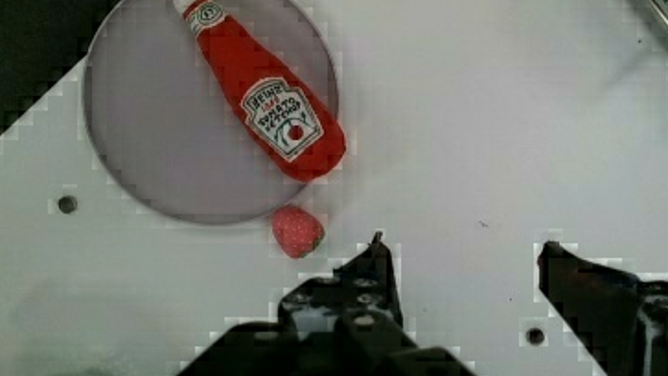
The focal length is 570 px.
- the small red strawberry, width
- 48 mm.
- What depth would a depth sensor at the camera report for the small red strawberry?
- 517 mm.
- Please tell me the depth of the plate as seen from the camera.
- 544 mm.
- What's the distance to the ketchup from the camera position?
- 488 mm.
